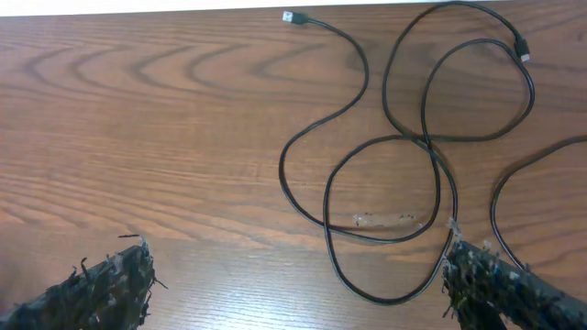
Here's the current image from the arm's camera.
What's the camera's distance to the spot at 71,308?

It's 0.062 meters away.

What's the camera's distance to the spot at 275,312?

It's 0.363 meters away.

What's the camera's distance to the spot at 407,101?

It's 0.391 meters away.

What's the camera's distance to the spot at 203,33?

It's 0.459 meters away.

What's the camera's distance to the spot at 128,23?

It's 0.484 meters away.

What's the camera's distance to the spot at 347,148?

It's 0.390 meters away.

